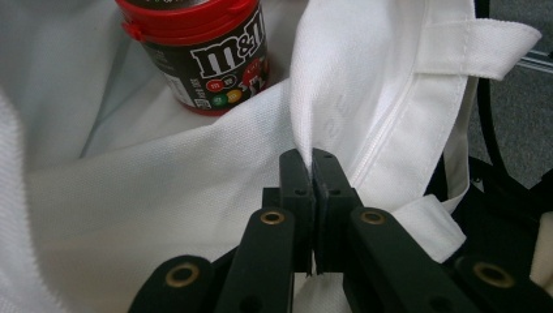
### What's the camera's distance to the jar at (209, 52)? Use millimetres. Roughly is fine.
127 mm

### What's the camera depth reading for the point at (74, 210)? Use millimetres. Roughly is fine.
106 mm

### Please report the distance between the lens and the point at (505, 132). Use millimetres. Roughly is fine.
788 mm

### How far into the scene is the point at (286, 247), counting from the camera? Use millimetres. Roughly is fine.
61 mm

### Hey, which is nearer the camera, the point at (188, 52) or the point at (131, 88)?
The point at (188, 52)

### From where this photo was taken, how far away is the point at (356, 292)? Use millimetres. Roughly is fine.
70 mm

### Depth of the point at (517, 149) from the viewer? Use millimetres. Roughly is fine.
765 mm

